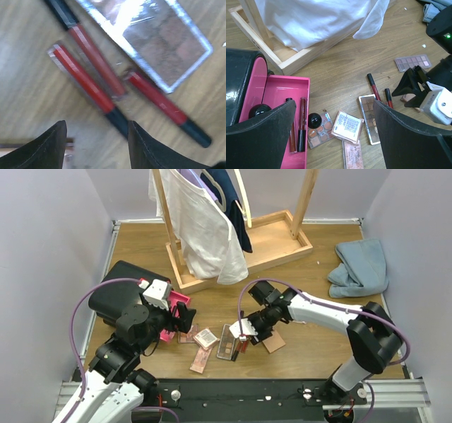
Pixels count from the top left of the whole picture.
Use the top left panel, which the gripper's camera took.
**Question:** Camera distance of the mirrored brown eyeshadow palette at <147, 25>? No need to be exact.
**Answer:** 16 cm

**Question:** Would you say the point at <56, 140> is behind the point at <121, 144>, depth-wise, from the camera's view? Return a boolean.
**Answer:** false

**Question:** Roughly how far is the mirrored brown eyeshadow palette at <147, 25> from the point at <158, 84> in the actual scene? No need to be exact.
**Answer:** 5 cm

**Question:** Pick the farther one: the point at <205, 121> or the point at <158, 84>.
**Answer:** the point at <205, 121>

